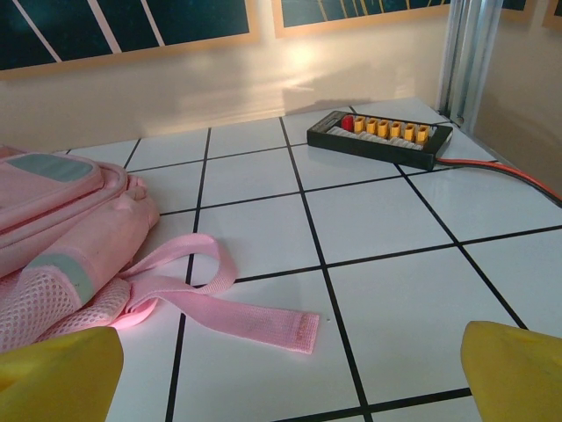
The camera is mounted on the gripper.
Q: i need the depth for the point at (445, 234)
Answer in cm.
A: Approx. 26.3 cm
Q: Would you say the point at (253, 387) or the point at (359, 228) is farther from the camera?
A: The point at (359, 228)
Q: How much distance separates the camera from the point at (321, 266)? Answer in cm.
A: Approx. 25.1 cm
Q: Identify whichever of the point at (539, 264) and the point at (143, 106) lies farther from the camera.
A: The point at (143, 106)
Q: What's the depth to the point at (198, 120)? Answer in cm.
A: Approx. 47.9 cm
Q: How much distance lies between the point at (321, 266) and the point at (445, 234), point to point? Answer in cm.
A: Approx. 9.9 cm
